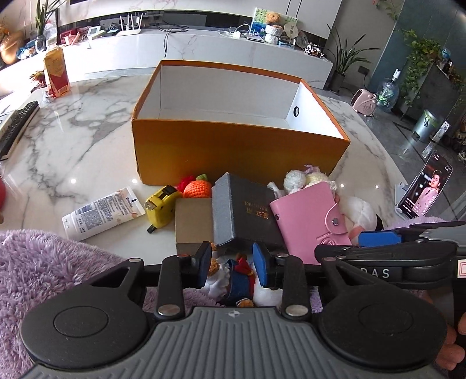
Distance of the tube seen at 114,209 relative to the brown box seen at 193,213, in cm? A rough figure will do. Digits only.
11
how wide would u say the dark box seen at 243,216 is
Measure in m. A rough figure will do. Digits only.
0.07
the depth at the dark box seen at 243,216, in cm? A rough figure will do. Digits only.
21
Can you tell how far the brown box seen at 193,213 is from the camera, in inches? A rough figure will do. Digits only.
10
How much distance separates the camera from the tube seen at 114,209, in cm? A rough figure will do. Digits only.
25
